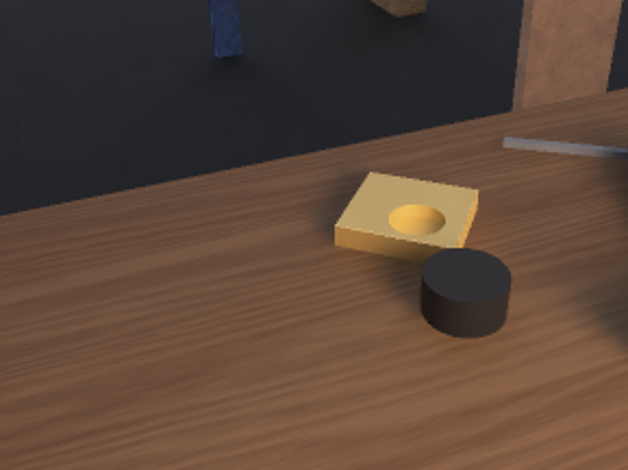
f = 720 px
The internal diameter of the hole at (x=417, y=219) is 0.04 m.
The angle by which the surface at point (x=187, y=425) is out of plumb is 90 deg.
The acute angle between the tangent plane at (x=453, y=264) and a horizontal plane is 0 deg.
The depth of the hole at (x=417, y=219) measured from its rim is 0.01 m.
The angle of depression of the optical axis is 35 deg.
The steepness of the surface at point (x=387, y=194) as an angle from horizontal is 0 deg.
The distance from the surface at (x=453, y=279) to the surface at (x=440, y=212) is 0.10 m.
